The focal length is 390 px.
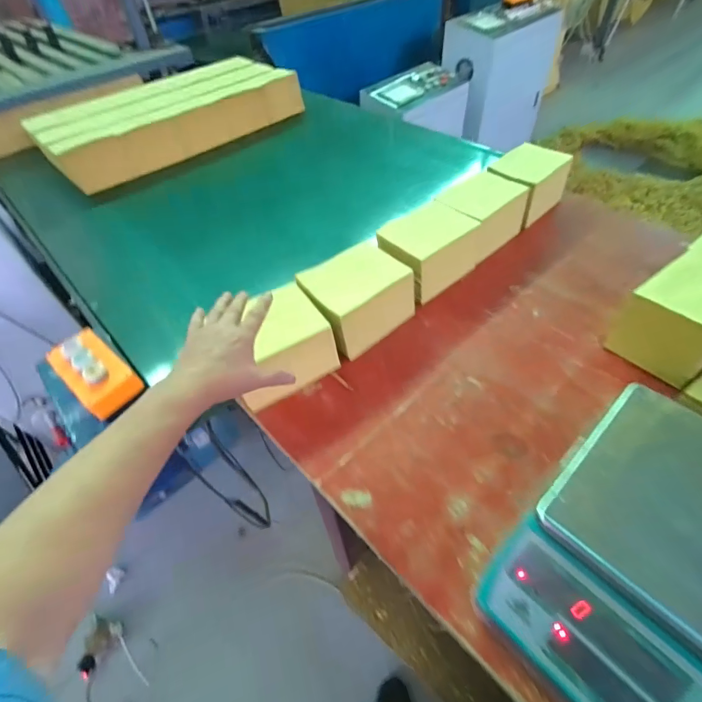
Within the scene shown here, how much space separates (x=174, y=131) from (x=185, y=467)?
1010 mm

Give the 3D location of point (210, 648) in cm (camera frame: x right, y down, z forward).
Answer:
(-40.4, 85.5, 112.3)

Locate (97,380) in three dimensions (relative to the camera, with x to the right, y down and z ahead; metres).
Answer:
(-0.355, 0.042, 0.547)

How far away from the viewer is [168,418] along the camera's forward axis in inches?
13.77

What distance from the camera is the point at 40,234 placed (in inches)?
37.65

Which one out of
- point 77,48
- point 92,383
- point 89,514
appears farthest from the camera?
point 77,48

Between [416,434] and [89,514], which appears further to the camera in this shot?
[416,434]

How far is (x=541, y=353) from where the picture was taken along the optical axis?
0.642m

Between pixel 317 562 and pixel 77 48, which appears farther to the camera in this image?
pixel 77 48

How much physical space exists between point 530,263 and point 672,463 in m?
0.479

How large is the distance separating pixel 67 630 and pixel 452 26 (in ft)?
7.972

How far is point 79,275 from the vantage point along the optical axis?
33.30 inches

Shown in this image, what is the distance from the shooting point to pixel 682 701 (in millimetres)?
319

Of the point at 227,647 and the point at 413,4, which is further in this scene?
the point at 413,4

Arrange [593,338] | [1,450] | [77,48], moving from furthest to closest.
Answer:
[77,48], [1,450], [593,338]

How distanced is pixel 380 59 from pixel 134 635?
2673 millimetres

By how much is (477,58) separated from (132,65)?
1494 millimetres

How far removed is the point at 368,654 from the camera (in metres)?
1.111

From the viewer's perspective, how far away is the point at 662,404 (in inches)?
17.28

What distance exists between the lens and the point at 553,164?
82.5cm

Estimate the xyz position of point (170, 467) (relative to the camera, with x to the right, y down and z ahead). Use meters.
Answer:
(-0.529, 0.341, 1.143)

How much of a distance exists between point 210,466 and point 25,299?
640mm

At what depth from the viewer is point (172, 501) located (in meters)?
1.274
